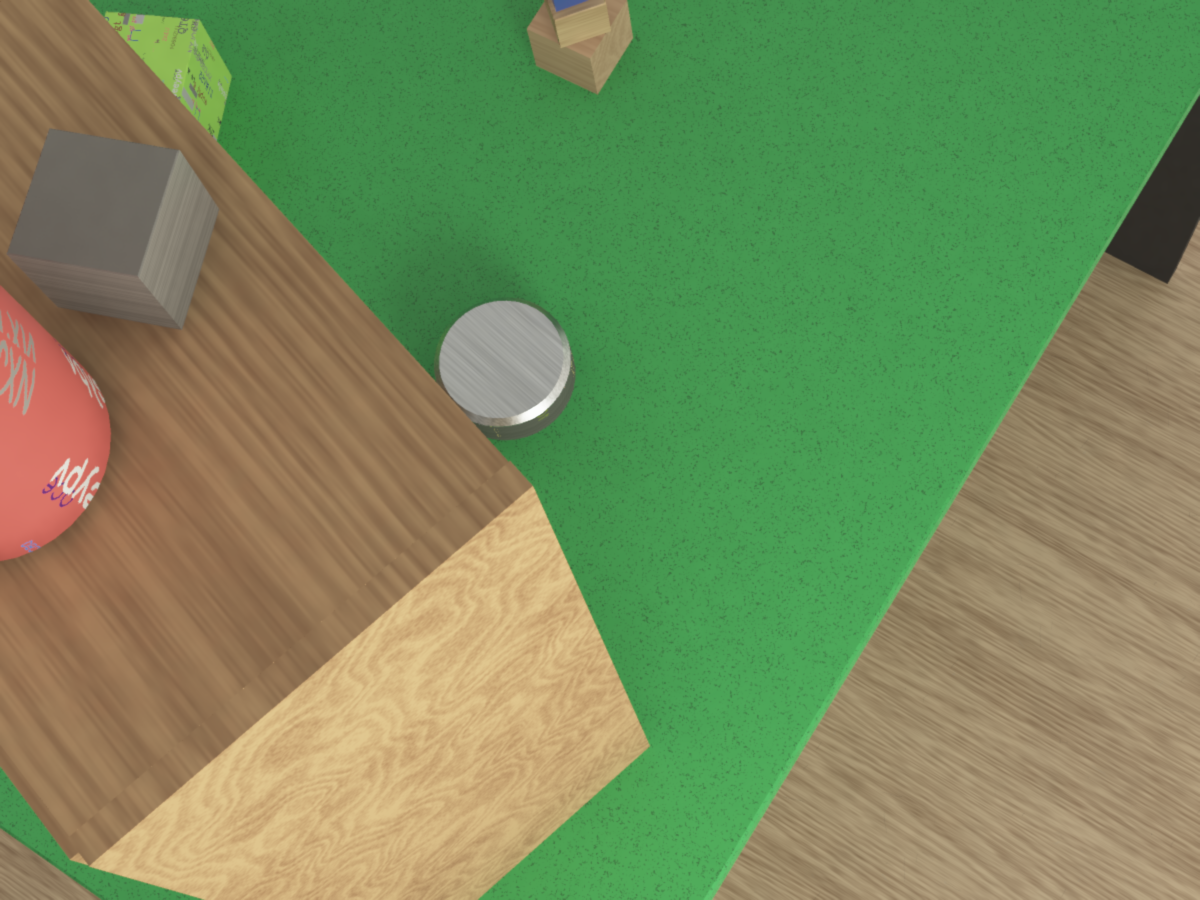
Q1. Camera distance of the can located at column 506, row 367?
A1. ~116 cm

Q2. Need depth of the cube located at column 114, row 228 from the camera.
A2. ~61 cm

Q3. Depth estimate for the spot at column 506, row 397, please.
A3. ~116 cm

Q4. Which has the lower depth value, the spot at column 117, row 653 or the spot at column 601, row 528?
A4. The spot at column 117, row 653

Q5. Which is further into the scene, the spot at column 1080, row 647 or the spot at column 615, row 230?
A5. The spot at column 1080, row 647

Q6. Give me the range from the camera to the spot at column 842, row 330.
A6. ~119 cm

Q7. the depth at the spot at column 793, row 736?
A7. ~111 cm

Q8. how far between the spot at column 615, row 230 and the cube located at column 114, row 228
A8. ~64 cm

